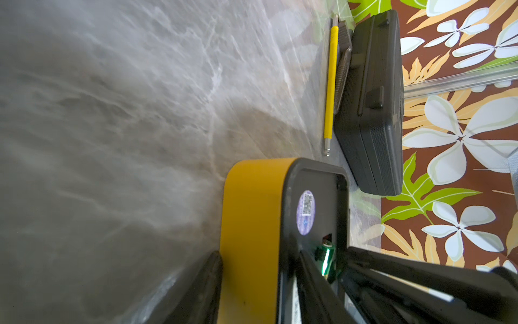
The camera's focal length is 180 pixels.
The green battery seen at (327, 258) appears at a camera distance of 11.7 cm.
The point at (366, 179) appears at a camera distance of 30.1 cm.
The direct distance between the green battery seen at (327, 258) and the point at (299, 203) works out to 5.0 cm.
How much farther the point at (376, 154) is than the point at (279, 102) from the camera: 9.5 cm.
